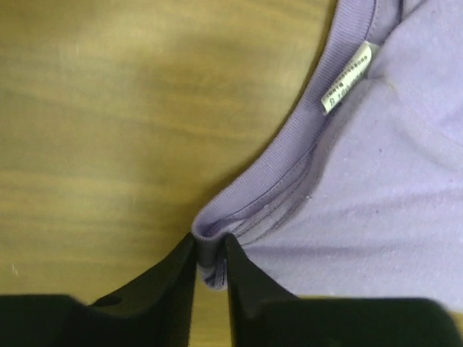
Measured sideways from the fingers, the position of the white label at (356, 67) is 60 mm to the right.
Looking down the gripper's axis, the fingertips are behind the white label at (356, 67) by 41 mm.
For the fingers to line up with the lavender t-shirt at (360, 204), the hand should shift 70 mm to the right.
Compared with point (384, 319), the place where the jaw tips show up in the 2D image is higher.
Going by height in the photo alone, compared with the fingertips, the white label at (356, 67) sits higher.
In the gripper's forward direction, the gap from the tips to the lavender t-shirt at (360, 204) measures 12 mm.
